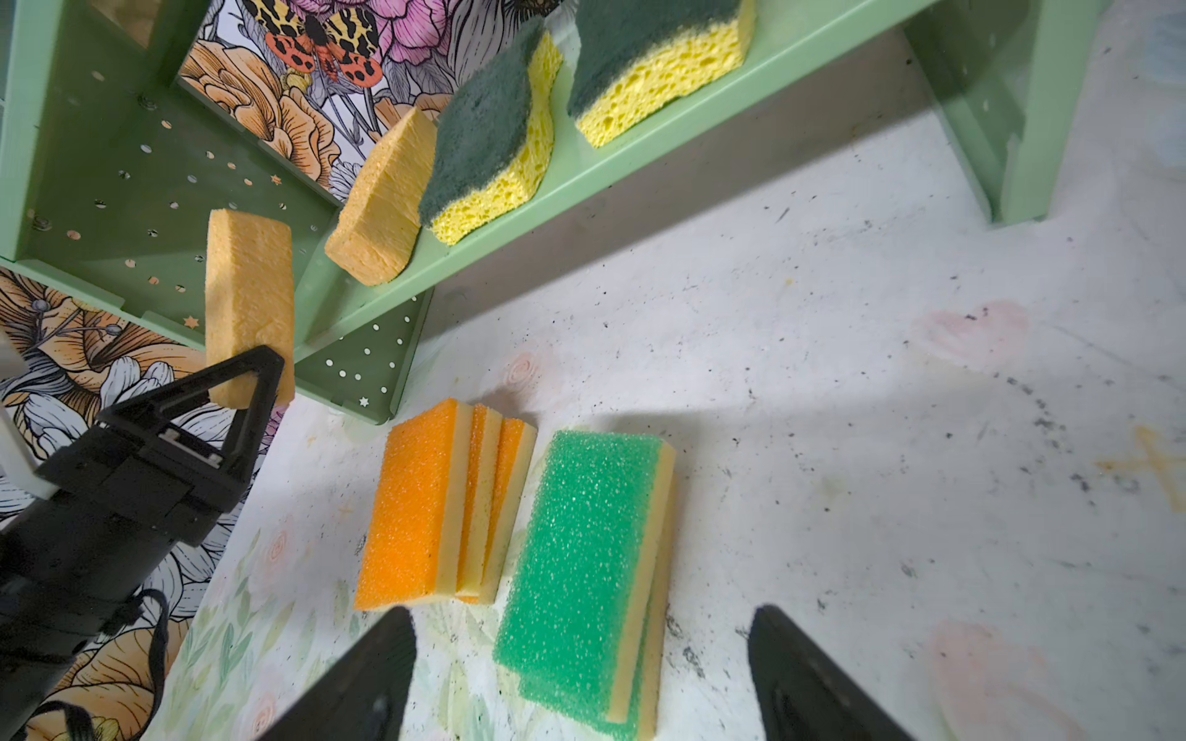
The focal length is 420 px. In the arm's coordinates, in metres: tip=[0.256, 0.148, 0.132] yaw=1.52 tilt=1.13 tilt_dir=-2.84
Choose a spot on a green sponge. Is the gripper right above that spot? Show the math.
Green sponge: at (570, 634)
Where the gripper would land: (744, 643)
Offset right in the image ~ -0.063 m
Offset up in the image ~ 0.004 m
Image right, in the arm's axes = (cos(yaw), sin(yaw)) = (cos(1.52), sin(1.52)) = (0.051, 0.999)
Image up, in the arm's axes = (-sin(yaw), cos(yaw)) = (-0.999, 0.051)
Move = offset right * image right + offset up * image up = -0.063 * (0.051, 0.999) + 0.004 * (-0.999, 0.051) = (-0.007, -0.063) m
Target = tip + move = (0.256, 0.148) + (-0.007, -0.063) = (0.249, 0.085) m
Length of the move = sqrt((-0.007)**2 + (-0.063)**2) = 0.063 m
Lined up (within 0.02 m)? 0.063 >= 0.02, so no
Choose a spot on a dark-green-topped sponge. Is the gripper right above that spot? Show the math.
Dark-green-topped sponge: at (656, 50)
Where the gripper would land: (744, 643)
Offset right in the image ~ 0.047 m, after correcting for the viewing angle (in raw pixels, the point is left of the landing spot)
Offset up in the image ~ 0.159 m
Image right, in the arm's axes = (cos(yaw), sin(yaw)) = (cos(1.52), sin(1.52)) = (0.051, 0.999)
Image up, in the arm's axes = (-sin(yaw), cos(yaw)) = (-0.999, 0.051)
Move = offset right * image right + offset up * image up = 0.047 * (0.051, 0.999) + 0.159 * (-0.999, 0.051) = (-0.156, 0.055) m
Target = tip + move = (0.256, 0.148) + (-0.156, 0.055) = (0.100, 0.203) m
Length of the move = sqrt((-0.156)**2 + 0.055**2) = 0.165 m
Lined up (within 0.02 m)? 0.165 >= 0.02, so no
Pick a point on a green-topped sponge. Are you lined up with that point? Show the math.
Green-topped sponge: at (496, 132)
Where the gripper would land: (744, 643)
Offset right in the image ~ -0.030 m
Offset up in the image ~ 0.188 m
Image right, in the arm's axes = (cos(yaw), sin(yaw)) = (cos(1.52), sin(1.52)) = (0.051, 0.999)
Image up, in the arm's axes = (-sin(yaw), cos(yaw)) = (-0.999, 0.051)
Move = offset right * image right + offset up * image up = -0.030 * (0.051, 0.999) + 0.188 * (-0.999, 0.051) = (-0.189, -0.020) m
Target = tip + move = (0.256, 0.148) + (-0.189, -0.020) = (0.067, 0.128) m
Length of the move = sqrt((-0.189)**2 + (-0.020)**2) = 0.190 m
Lined up (within 0.02 m)? 0.190 >= 0.02, so no
